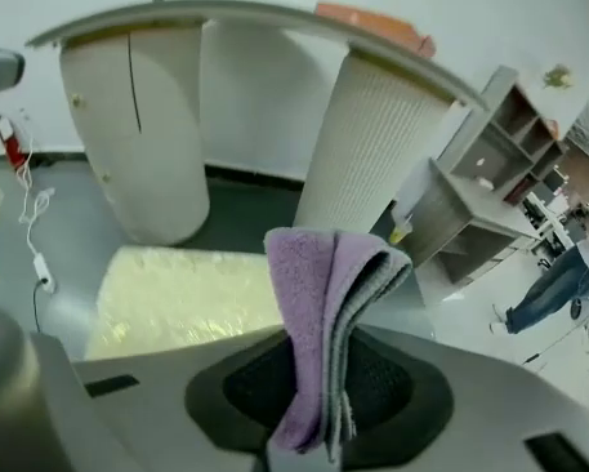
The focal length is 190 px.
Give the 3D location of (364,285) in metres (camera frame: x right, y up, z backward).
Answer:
(0.031, -0.023, -0.083)

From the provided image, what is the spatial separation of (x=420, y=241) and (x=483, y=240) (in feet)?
1.792

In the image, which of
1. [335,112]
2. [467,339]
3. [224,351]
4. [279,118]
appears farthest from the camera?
[467,339]

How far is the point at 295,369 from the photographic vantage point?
91 mm

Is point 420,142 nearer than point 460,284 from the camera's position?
Yes

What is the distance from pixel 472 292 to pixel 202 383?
6.380ft

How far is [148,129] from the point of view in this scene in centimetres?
40.3

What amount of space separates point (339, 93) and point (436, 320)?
137.9 cm

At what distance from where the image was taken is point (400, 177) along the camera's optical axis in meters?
0.432

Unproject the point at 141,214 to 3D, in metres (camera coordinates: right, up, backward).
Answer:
(-0.519, 0.065, -0.579)

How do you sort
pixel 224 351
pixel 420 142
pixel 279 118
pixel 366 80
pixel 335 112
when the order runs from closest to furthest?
pixel 224 351, pixel 366 80, pixel 420 142, pixel 335 112, pixel 279 118

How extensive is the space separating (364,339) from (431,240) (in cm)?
110.4

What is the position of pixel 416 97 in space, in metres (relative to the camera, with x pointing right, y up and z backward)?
(0.222, 0.260, -0.268)

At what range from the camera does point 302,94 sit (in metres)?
0.694

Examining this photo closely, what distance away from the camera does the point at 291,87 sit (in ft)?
2.196

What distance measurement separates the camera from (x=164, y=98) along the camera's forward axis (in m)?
0.378

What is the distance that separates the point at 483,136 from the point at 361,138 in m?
0.976

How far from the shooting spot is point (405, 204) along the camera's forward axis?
1.121m

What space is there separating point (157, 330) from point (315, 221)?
1.659ft

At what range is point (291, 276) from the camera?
91mm

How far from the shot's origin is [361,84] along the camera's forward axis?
12.02 inches

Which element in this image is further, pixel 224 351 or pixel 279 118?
pixel 279 118

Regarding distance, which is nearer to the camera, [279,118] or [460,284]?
[279,118]
